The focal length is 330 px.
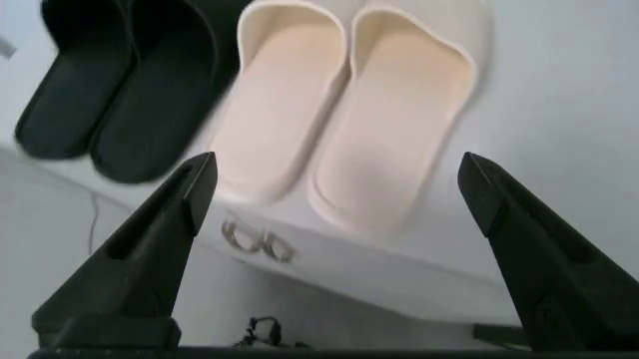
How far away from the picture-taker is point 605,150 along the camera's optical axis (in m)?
0.263

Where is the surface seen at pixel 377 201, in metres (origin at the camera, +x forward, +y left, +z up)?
(0.250, -0.046, -0.018)

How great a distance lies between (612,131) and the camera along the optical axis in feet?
0.885

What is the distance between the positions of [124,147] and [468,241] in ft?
0.923

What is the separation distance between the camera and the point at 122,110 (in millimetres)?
282

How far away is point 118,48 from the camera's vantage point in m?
0.308

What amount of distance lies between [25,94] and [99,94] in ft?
0.313

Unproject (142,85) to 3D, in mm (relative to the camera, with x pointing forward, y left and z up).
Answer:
(290, 157, 84)

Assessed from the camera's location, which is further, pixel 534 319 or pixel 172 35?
pixel 172 35

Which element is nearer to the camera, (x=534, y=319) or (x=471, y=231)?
(x=534, y=319)

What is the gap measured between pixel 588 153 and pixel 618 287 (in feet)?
0.821

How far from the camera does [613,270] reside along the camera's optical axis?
0.075 meters

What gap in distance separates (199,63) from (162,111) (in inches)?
2.15

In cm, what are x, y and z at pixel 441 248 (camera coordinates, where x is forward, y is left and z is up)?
(23.5, -9.0, -5.1)

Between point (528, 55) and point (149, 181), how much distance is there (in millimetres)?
364

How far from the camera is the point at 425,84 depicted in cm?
29.6

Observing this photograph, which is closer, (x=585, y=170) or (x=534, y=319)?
(x=534, y=319)

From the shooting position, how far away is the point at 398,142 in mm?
272

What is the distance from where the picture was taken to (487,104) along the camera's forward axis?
0.934 ft

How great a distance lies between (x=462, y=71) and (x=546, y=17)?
0.121 meters

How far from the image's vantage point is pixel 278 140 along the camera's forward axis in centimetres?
27.5
